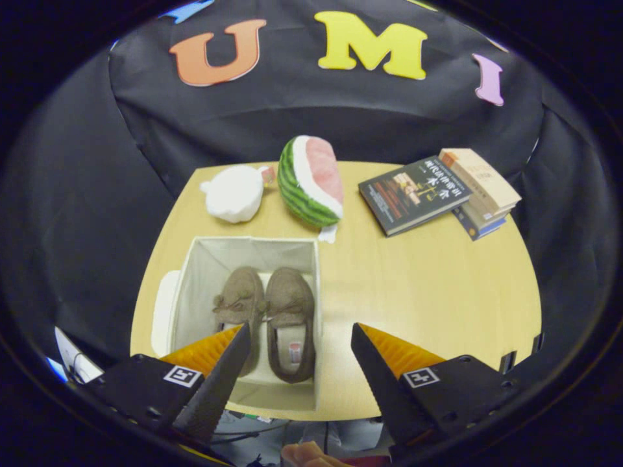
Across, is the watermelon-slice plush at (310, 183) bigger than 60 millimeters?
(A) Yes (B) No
A
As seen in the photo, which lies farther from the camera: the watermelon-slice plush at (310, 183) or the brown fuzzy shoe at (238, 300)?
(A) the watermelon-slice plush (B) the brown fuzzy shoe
A
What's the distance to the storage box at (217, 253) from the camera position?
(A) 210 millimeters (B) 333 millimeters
B
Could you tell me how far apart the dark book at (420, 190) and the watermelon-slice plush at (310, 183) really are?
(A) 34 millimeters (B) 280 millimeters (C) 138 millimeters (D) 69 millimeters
B
